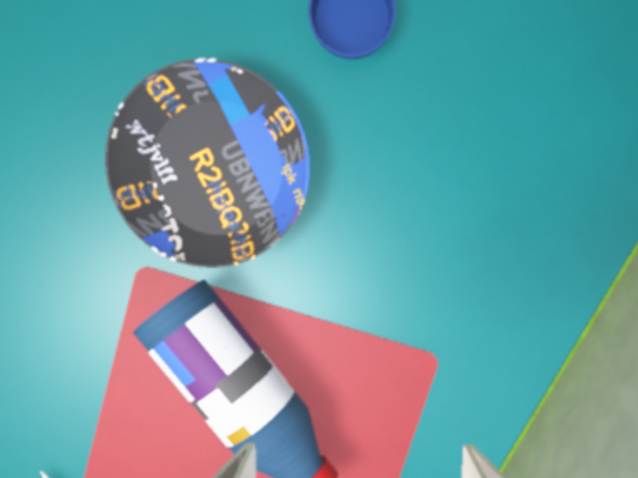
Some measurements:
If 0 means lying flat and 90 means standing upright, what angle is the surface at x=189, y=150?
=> 0°
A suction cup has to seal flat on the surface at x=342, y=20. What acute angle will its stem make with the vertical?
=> 0°
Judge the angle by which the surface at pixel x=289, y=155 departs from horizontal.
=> 47°
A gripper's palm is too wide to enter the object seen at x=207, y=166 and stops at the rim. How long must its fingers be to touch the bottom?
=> 21 mm
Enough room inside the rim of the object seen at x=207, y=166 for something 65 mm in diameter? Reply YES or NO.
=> YES
